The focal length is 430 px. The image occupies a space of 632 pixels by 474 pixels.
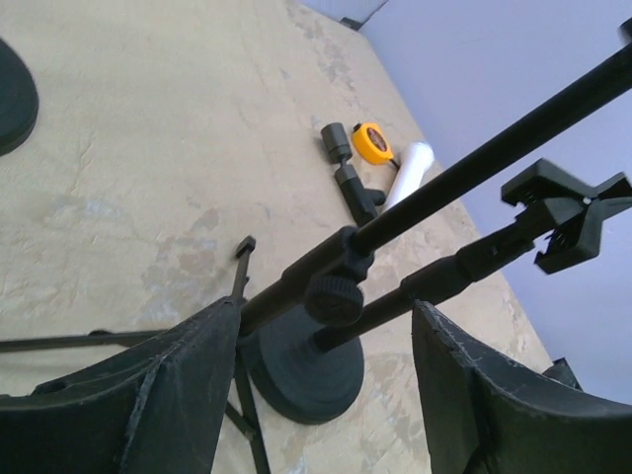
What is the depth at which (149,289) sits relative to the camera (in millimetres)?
274

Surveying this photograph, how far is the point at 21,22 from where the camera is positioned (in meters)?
0.311

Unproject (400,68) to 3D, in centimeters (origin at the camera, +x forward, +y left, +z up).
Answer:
(81.3, -16.5, 32.6)

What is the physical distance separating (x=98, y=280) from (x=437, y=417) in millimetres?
219

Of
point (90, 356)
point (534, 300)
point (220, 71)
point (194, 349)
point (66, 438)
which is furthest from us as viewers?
point (534, 300)

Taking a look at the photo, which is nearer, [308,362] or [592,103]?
[592,103]

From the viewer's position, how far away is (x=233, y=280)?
1.056ft

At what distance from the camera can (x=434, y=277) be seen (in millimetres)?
248

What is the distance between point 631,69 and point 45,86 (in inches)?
13.06

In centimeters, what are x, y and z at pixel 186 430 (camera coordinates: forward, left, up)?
(10.1, 3.0, -4.5)

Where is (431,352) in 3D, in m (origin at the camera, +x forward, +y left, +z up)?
(0.112, -0.031, -0.031)

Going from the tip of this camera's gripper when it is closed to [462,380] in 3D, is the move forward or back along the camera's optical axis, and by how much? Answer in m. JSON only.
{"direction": "back", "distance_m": 0.064}

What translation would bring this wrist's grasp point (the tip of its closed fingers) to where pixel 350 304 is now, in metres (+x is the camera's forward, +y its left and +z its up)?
(0.008, -0.009, 0.001)

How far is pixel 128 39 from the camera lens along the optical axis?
0.374m

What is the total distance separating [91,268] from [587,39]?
0.726m

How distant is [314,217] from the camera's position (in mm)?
428

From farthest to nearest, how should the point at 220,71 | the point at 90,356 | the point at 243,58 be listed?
the point at 243,58, the point at 220,71, the point at 90,356

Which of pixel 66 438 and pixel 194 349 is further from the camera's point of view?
pixel 194 349

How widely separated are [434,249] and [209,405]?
1.641 ft

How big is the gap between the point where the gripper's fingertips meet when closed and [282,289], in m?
0.045

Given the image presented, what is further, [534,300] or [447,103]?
[447,103]

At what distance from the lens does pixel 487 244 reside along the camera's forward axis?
224mm

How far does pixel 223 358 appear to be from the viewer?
13.0 centimetres

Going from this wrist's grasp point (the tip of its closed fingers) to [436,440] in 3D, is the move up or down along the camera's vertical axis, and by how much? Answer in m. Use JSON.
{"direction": "down", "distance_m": 0.026}

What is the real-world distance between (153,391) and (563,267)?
0.591 ft

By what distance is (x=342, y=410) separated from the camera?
31.1cm

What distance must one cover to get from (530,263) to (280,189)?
19.66 inches
